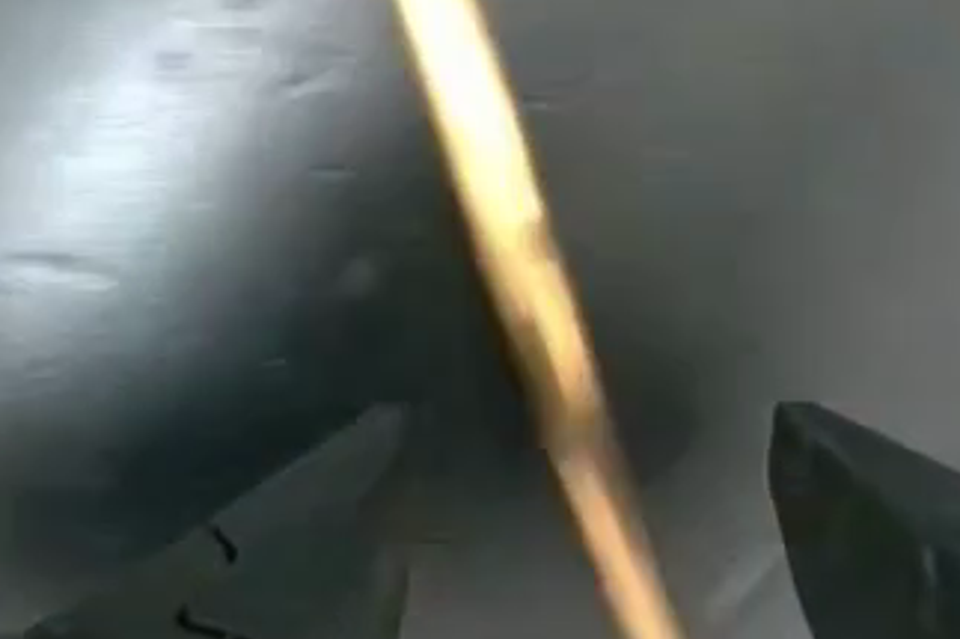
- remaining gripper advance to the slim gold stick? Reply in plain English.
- Counting only the direction the gripper points, the slim gold stick is ahead of the jaw tips by 1.2 cm.
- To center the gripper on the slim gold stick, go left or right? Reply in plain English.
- Relative to my fingers, the slim gold stick is on my left.
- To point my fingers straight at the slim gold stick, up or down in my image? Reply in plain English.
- Aiming the end effector at the slim gold stick requires, in the camera image, a move up.
